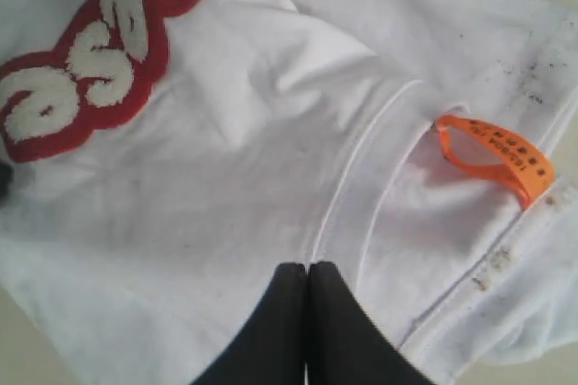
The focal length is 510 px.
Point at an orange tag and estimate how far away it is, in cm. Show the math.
Location: (525, 171)
Endpoints: (438, 120), (547, 188)
Size in the image = √((547 - 438)² + (188 - 120)²) = 128 px
Actual size ≈ 4.8 cm
Depth = focal length × actual size / size in the image = 510 × 4.8 / 128 = 19.1 cm
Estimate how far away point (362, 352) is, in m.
0.079
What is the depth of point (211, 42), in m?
0.222
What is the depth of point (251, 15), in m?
0.220
